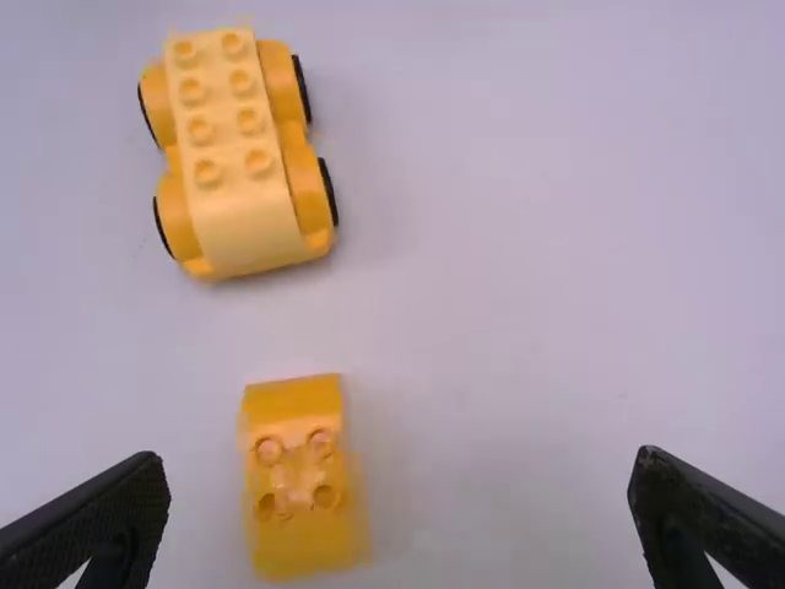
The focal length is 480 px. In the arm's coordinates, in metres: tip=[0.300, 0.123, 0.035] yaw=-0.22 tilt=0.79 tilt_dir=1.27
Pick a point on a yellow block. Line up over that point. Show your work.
Yellow block: pixel (307, 528)
Spot straight below the gripper: (382, 473)
Offset right in the image ~ -0.022 m
Offset up in the image ~ -0.014 m
Image right, in the arm's axes = (cos(yaw), sin(yaw)) = (cos(-0.22), sin(-0.22)) = (0.976, -0.218)
Image up, in the arm's axes = (-sin(yaw), cos(yaw)) = (0.218, 0.976)
Move = offset right * image right + offset up * image up = -0.022 * (0.976, -0.218) + (-0.014) * (0.218, 0.976) = (-0.025, -0.009) m
Goal = tip + move = (0.300, 0.123) + (-0.025, -0.009) = (0.275, 0.114) m
Distance to move = sqrt((-0.025)**2 + (-0.009)**2) = 0.027 m
Lined up before moving (within 0.02 m)? 0.027 >= 0.02, so no
